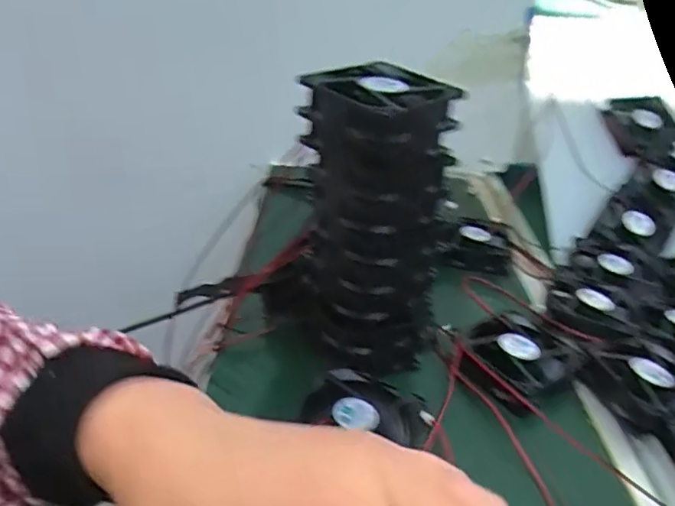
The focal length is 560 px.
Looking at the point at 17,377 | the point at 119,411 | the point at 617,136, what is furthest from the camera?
the point at 617,136

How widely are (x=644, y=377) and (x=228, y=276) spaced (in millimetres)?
366

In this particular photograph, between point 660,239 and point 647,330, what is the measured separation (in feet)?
0.615

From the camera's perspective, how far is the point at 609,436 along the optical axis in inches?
16.56

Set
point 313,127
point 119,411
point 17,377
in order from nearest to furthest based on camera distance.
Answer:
point 119,411, point 17,377, point 313,127

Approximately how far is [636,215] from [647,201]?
0.039 metres

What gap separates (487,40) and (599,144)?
192 mm

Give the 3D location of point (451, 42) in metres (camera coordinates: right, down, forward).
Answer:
(0.127, -0.234, 0.622)

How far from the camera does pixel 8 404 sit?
0.225 m

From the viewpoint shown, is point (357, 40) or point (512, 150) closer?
point (357, 40)

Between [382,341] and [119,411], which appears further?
[382,341]

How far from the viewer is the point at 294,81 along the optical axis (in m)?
0.335

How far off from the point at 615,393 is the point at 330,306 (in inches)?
9.42

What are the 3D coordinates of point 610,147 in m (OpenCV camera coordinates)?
(0.343, -0.133, 0.706)

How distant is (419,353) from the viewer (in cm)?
48.6

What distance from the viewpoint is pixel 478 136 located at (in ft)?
2.488

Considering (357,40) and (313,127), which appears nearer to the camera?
(313,127)

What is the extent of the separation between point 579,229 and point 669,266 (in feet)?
0.357

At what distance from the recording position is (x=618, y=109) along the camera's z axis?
712mm

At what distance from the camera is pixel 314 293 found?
17.73 inches

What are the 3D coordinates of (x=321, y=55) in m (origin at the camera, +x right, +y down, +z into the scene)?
(-0.010, -0.131, 0.371)

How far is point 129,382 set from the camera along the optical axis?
216 millimetres

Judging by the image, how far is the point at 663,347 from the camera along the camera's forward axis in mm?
470
